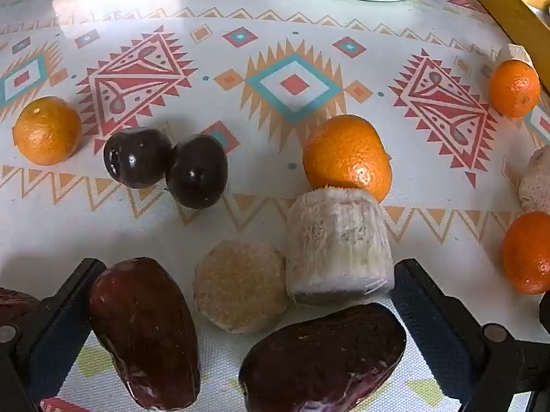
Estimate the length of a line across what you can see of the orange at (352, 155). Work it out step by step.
Real span ≈ 3.1 cm
Opposite edges: (303, 146), (389, 163)
Apparent span = √((389 - 303)² + (163 - 146)²) = 88 px
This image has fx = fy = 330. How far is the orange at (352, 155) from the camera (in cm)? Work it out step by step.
Distance from the camera = focal length × real span / apparent span = 330 × 3.1 / 88 = 11.6 cm
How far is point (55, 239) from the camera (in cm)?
11.9
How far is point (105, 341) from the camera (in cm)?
7.6
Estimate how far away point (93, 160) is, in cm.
14.3
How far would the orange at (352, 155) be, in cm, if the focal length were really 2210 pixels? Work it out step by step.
Distance from the camera = focal length × real span / apparent span = 2210 × 3.1 / 88 = 77.9 cm
